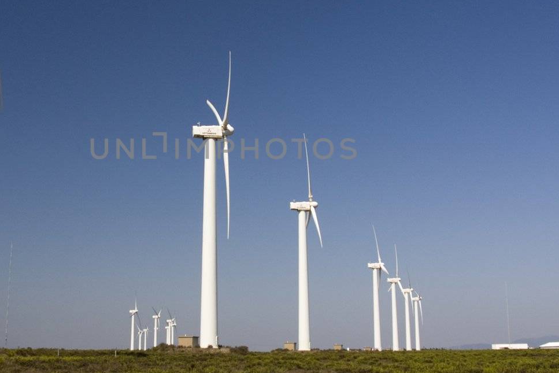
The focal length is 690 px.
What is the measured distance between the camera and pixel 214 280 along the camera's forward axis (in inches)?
2580

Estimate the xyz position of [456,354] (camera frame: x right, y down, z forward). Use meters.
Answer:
(14.88, 14.21, 60.90)

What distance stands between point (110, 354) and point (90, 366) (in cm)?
1492

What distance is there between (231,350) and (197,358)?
14383 mm

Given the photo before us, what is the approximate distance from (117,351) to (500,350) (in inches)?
1574

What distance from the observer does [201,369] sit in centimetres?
3505

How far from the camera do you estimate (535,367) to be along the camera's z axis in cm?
3618

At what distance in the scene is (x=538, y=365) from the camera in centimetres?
3918

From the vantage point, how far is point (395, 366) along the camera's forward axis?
38.9 metres

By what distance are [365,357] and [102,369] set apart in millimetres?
25652

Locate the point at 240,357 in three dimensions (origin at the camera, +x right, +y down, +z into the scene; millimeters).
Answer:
(-3025, 12764, 52400)

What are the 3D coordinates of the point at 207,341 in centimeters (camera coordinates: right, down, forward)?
(-675, 1438, 6462)

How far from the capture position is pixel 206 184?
6754cm

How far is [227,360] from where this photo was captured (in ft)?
150

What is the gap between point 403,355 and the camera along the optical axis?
58.0 m

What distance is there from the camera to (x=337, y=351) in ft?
228
